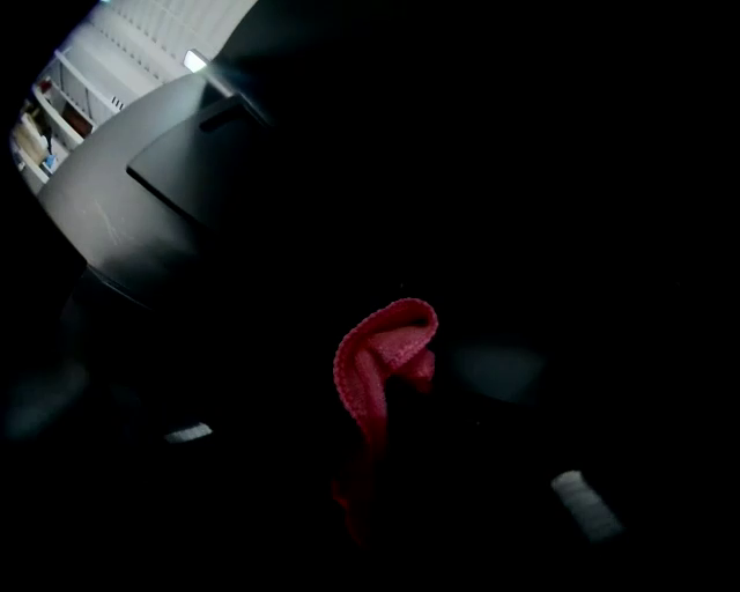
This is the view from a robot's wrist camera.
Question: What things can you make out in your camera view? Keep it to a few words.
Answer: A pinkish-red cloth, a grey curved surface, white shelving

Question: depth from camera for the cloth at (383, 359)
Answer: 3.7in

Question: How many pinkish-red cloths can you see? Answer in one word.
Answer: One

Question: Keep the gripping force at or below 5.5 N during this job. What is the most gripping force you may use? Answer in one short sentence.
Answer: I may use at most 5.5 N of gripping force.

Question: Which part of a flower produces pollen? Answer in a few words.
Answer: The anther, part of the stamen

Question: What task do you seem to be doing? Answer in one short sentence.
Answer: I seem to be handling or reaching for a piece of fabric in a dark space, perhaps inside a machine or container.

